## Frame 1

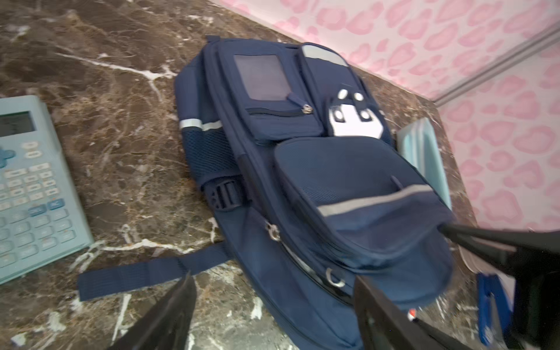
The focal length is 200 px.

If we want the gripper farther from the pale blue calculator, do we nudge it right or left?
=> right
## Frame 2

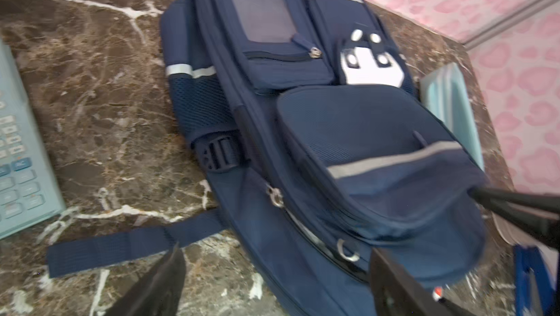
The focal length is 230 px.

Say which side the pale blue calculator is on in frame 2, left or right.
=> left
